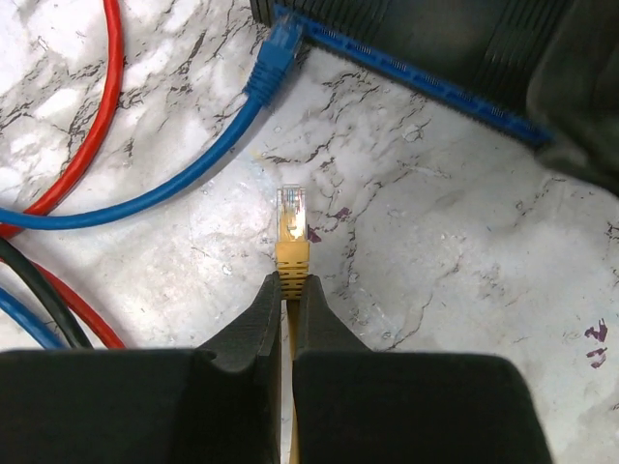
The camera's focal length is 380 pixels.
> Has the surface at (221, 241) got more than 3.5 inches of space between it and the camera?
Yep.
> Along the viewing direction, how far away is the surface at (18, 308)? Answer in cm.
15.8 centimetres.
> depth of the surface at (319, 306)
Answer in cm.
10.8 centimetres.
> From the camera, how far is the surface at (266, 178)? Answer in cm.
16.4 centimetres.
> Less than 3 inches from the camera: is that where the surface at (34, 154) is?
Nope.
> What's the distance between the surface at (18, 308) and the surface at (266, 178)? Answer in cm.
11.8 centimetres.
